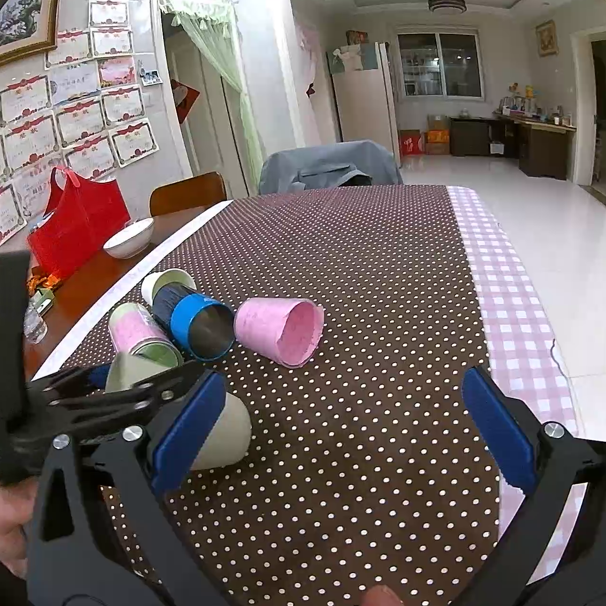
In the wrist camera image, does the pink cup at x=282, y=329 need to be moved right or left to be at the white bowl at x=128, y=241?
Answer: Left
Hey, can you tell me whether the white bowl at x=128, y=241 is closer to the camera or farther from it than the pink cup?
Answer: Farther
I need to know whether the pink cup is narrow enough for fingers that open to 4.2 centimeters. Is it? Reply YES or NO.
Answer: NO
